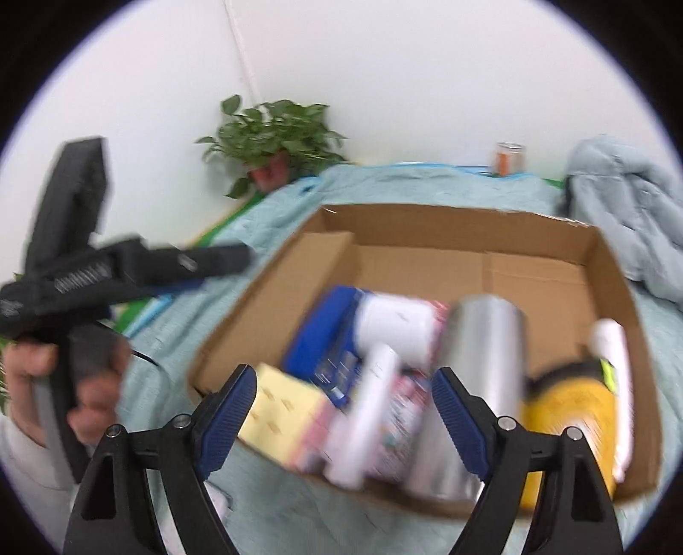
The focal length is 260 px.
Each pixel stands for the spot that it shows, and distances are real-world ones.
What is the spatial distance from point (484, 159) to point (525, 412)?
79.5cm

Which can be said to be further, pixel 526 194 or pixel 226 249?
pixel 526 194

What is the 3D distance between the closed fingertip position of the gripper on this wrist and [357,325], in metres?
0.08

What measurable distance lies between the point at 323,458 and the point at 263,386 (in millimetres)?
64

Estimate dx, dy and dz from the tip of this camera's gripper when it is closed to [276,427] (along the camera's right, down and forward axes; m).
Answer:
(-0.043, 0.045, 0.012)

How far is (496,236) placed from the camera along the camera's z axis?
314 mm

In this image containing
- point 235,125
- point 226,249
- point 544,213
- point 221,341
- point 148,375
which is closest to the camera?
point 226,249

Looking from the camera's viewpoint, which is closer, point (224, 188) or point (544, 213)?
point (544, 213)

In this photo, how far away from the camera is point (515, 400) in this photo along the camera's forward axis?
12.7cm

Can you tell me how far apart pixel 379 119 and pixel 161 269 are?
828 millimetres

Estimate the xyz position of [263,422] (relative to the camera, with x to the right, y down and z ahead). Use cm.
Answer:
(-5.1, 8.0, 14.4)

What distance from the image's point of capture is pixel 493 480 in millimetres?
45

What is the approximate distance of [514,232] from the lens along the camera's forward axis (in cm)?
29.7

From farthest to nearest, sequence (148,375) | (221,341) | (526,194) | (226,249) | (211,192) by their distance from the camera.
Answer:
1. (211,192)
2. (526,194)
3. (148,375)
4. (221,341)
5. (226,249)

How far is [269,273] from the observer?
0.31 meters

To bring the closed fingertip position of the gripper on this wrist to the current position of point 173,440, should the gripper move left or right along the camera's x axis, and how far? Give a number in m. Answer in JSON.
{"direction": "left", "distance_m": 0.052}

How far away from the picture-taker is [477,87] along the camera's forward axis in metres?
0.51

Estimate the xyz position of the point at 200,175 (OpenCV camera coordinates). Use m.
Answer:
(-0.477, -0.391, 0.707)

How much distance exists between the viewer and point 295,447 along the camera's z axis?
132 mm

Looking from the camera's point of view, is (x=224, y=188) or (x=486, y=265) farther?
(x=224, y=188)

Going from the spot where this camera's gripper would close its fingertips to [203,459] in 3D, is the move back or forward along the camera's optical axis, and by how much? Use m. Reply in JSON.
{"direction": "back", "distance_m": 0.073}

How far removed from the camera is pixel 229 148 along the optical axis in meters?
0.70

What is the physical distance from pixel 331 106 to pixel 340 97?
1.82 inches

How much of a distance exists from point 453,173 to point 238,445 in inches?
29.40

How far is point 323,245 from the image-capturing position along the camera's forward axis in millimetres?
332

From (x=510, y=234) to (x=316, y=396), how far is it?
322mm

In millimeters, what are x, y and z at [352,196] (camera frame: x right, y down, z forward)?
(18, -246, 631)
